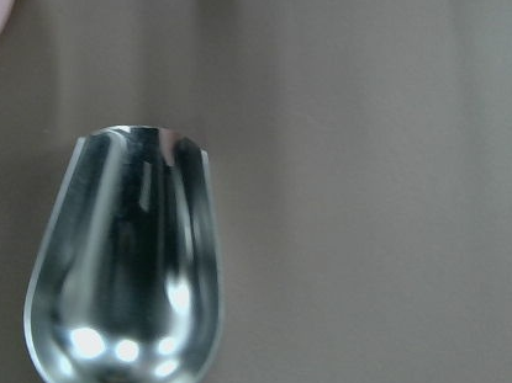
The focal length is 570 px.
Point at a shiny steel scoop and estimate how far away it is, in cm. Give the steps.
Location: (125, 299)
Endpoints: (32, 272), (218, 272)
Size in the image = 218 - 32 = 186 px
Physical size ≈ 9.6 cm
Depth = focal length * physical size / size in the image = 570 * 9.6 / 186 = 29.4 cm
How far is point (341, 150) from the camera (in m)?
0.329
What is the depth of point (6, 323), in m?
0.320
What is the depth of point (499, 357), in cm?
31.7
